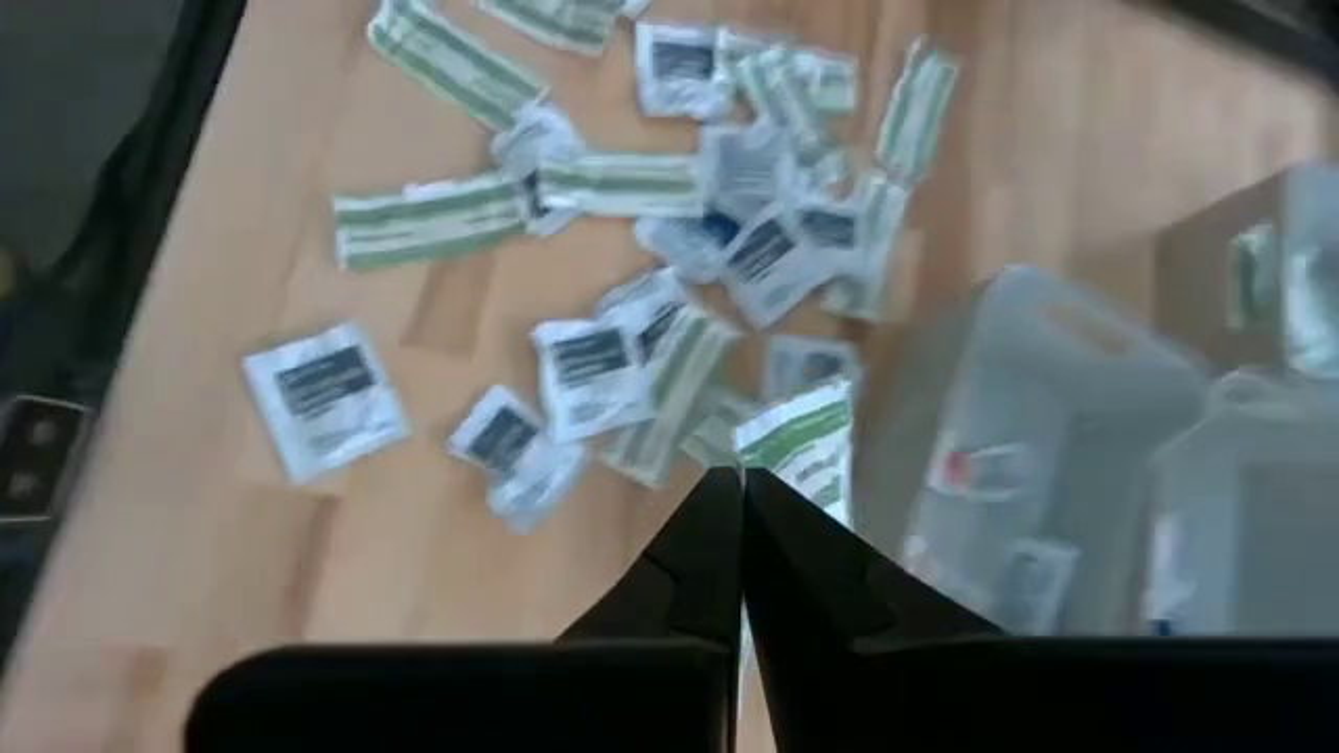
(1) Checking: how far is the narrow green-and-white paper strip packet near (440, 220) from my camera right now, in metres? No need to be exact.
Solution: 0.31 metres
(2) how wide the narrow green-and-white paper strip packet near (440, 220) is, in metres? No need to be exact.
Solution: 0.03 metres
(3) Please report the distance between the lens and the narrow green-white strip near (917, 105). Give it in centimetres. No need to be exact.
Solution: 40 centimetres
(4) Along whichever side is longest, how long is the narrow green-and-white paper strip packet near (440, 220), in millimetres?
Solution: 84 millimetres
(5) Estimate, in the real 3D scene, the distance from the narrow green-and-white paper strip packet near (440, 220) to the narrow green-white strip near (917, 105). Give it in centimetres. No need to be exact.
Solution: 28 centimetres
